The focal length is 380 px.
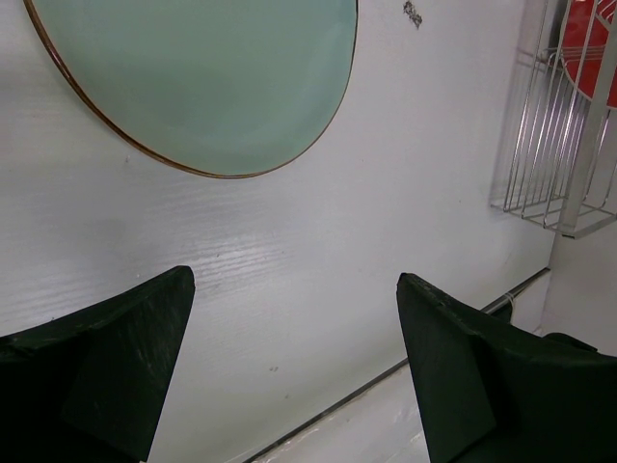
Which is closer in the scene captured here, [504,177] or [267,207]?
[267,207]

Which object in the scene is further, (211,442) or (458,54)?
(458,54)

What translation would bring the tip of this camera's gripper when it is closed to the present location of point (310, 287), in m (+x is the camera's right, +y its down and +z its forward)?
(0.008, 0.030, 0.187)

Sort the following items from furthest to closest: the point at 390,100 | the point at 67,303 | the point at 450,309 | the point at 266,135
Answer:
the point at 390,100 > the point at 266,135 > the point at 67,303 > the point at 450,309

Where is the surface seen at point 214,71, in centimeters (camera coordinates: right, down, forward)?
(-5.7, -9.9, 22.8)

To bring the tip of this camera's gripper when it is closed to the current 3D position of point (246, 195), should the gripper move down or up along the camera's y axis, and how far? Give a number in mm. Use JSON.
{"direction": "up", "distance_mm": 45}

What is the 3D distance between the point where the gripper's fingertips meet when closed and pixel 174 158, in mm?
109

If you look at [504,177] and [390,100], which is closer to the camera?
[390,100]

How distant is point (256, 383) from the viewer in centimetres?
32.2

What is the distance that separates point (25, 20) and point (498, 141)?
0.51 metres

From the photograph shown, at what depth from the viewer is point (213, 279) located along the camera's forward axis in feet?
0.88

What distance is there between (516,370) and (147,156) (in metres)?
0.21

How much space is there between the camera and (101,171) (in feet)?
0.67

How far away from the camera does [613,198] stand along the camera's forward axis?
27.39 inches

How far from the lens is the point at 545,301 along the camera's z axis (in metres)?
0.82

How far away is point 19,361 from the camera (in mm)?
61

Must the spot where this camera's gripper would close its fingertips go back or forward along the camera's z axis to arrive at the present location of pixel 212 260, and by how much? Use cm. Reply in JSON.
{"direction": "forward", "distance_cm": 11.4}

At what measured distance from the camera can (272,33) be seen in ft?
0.81

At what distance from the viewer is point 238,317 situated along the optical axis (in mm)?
291

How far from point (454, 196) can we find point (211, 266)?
0.32 metres

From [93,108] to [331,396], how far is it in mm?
343

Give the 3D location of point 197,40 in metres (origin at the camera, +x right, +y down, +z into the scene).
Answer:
(-0.065, -0.113, 0.217)

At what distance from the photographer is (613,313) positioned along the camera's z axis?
72.6 centimetres

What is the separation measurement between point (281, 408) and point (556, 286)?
71.0cm

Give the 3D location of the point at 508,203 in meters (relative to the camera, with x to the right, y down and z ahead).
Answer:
(0.300, -0.048, 0.565)

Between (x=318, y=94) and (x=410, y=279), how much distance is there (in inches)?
7.20

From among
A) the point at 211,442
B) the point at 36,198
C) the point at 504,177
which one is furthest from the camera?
the point at 504,177
